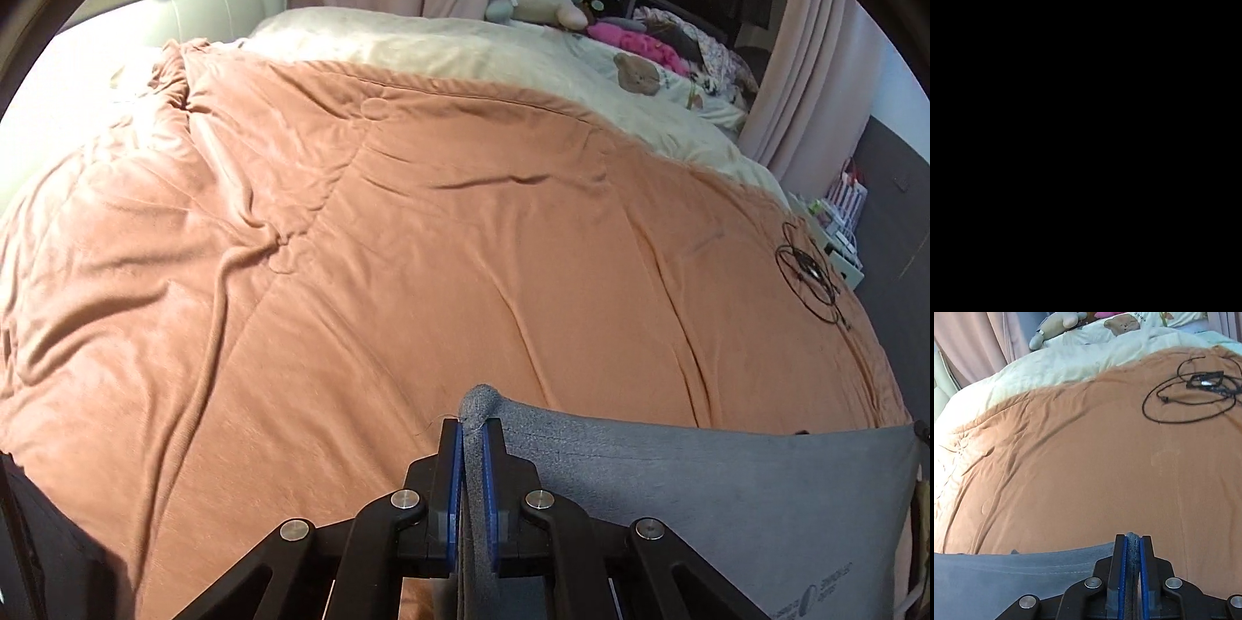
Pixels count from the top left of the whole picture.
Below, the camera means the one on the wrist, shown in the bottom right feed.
From the camera, how far is the bedspread at (1170, 478) (mm)?

Roughly 282 mm.

What's the distance to the point at (1154, 349) from the camera position (mm)?

Roughly 584 mm.

For the point at (997, 407) and the point at (1031, 474), how much farther from the camera is the first (mm)?

Roughly 304 mm.

Am I right that the point at (999, 454) is closer to the camera than the point at (958, 405), or not? Return a boolean.

True

